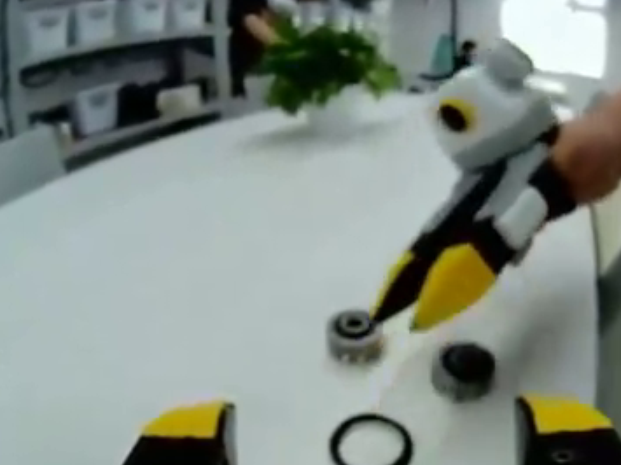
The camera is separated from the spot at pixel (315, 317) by 30 cm.
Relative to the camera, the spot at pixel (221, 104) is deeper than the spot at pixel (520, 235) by 212 cm.
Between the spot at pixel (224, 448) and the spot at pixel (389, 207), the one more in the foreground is the spot at pixel (224, 448).
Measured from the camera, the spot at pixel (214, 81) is 285 cm away.
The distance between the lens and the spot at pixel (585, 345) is 22 cm.
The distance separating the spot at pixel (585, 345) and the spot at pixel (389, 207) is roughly 31 cm.
